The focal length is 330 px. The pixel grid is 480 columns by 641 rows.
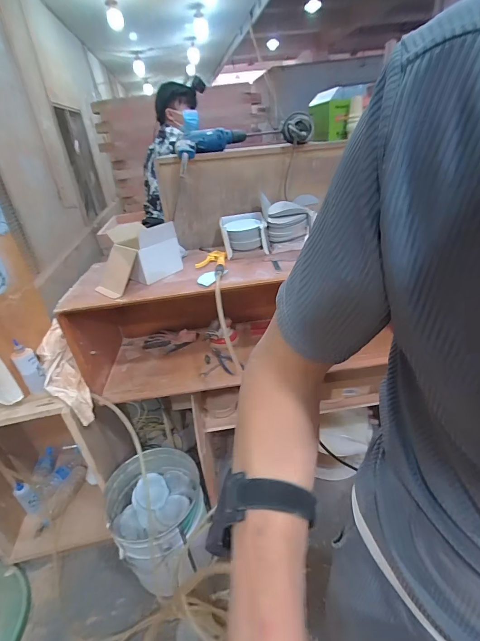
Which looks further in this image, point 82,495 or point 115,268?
point 82,495

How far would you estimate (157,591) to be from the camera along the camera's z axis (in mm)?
1021

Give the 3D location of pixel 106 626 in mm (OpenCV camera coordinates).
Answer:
(-417, 954, 1030)

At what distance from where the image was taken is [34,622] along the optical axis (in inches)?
41.37

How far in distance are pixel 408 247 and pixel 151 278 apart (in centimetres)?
82.0

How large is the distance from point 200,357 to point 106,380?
0.310 m

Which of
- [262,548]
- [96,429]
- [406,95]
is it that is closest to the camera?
[406,95]

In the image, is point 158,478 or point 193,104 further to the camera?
point 193,104

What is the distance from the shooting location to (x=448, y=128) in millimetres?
160

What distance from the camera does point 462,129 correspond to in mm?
157

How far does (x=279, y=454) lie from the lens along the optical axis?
266 mm

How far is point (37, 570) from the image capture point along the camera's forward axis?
1.187 meters

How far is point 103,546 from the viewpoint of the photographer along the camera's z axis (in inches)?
46.97

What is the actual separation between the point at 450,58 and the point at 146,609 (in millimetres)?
1411

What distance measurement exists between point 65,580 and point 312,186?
5.339 feet

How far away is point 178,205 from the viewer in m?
1.073

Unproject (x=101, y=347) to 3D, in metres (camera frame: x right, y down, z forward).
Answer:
(-0.454, 0.090, 1.083)

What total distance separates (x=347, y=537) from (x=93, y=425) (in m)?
0.824

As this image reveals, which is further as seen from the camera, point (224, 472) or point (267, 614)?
point (224, 472)

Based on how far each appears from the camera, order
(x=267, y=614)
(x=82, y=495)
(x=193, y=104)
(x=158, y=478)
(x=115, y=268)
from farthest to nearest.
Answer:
(x=193, y=104) → (x=82, y=495) → (x=158, y=478) → (x=115, y=268) → (x=267, y=614)

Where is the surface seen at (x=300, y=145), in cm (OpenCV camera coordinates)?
(18.8, -54.3, 102.7)

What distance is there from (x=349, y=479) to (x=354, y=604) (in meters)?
0.927

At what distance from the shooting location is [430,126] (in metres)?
0.164
